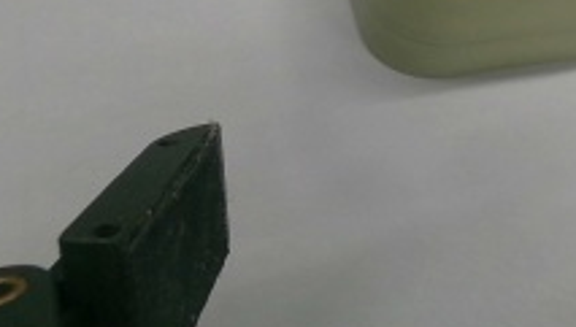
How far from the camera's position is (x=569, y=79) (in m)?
0.164

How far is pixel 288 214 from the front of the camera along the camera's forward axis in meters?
0.145

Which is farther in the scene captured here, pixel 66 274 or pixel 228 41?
pixel 228 41

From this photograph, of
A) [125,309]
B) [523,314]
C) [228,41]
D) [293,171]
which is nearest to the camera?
[125,309]

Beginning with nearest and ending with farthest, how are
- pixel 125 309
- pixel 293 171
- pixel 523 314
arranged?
1. pixel 125 309
2. pixel 523 314
3. pixel 293 171

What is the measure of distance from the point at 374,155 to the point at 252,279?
45 millimetres

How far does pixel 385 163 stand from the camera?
0.151 metres

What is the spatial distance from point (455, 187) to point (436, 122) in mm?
21

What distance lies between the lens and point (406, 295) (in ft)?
0.437

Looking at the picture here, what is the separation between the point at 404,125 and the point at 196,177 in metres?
0.084

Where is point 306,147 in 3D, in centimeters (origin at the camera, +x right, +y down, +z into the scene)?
(0.5, -0.4, 15.5)

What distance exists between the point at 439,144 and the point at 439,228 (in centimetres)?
2.5

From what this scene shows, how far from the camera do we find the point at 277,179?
0.150 meters

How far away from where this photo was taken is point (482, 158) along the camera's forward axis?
15.1cm

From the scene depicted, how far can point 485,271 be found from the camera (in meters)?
0.135

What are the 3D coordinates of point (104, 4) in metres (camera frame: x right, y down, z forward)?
(-0.056, -0.049, 0.186)

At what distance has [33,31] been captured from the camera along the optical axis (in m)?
0.180

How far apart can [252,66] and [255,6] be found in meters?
0.024

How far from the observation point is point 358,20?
0.567 ft

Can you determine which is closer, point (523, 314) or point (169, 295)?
point (169, 295)

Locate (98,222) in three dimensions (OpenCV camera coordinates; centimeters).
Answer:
(-2.2, 0.7, 7.3)

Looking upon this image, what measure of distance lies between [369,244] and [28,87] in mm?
103

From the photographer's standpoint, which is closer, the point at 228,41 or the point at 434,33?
the point at 434,33
